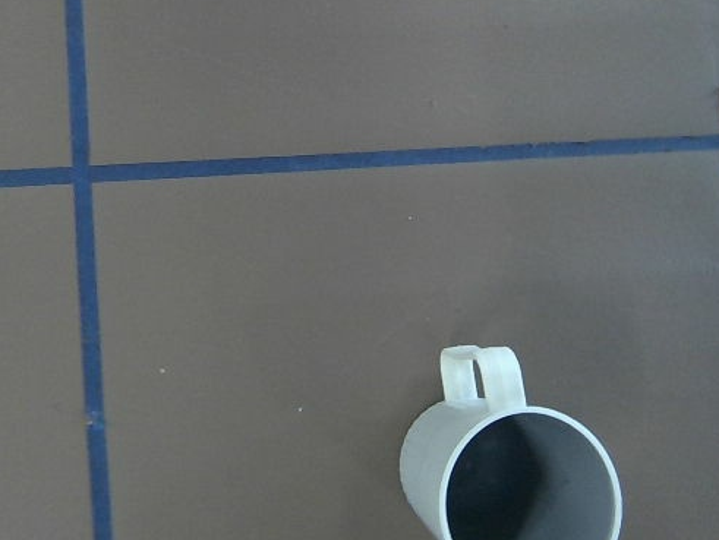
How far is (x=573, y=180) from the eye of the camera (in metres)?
0.419

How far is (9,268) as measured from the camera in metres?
0.363

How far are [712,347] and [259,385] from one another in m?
0.273

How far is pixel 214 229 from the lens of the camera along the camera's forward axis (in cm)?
38.3

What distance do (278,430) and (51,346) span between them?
0.131 meters

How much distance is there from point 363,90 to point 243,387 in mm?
187

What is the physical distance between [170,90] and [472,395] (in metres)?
0.244

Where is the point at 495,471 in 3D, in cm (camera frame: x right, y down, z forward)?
(7.6, 11.4, 38.9)

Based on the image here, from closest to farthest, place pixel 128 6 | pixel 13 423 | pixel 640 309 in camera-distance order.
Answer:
pixel 13 423, pixel 128 6, pixel 640 309

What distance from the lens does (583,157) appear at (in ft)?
1.384

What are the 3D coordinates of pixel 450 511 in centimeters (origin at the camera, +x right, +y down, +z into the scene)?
(5.0, 13.4, 38.3)

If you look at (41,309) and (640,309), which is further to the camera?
(640,309)

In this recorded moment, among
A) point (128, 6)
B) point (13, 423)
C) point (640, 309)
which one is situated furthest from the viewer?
point (640, 309)

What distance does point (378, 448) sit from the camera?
15.08 inches

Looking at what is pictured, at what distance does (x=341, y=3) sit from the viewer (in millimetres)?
409

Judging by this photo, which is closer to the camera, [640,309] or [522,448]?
[522,448]

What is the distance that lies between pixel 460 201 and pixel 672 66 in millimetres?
170

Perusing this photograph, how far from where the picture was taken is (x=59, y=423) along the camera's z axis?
0.359 meters

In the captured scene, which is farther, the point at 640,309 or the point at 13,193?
the point at 640,309

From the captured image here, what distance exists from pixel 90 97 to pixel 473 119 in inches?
8.86

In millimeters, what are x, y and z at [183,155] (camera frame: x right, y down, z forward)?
(-100, -65, 385)

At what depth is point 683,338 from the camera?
0.418 meters

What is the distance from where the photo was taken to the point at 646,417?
409 millimetres
